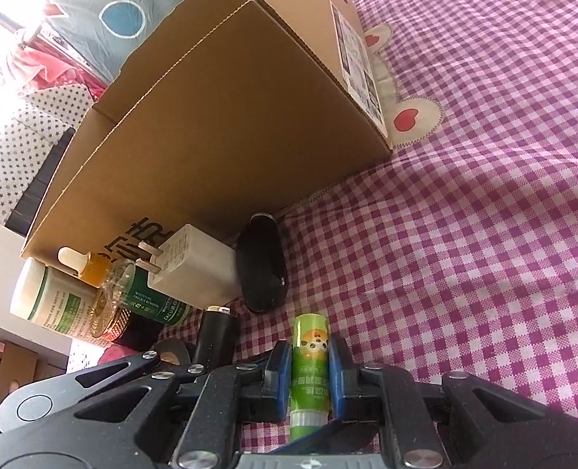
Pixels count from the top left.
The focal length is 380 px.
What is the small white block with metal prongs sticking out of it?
A plug-in power adapter

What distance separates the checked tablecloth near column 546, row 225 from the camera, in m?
0.123 metres

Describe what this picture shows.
A black gripper reaches toward a slim green tube on a purple and white checked cloth, with a brown cardboard box, a white plug adapter and some small bottles nearby.

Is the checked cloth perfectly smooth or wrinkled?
The cloth is wrinkled, with soft folds running across it.

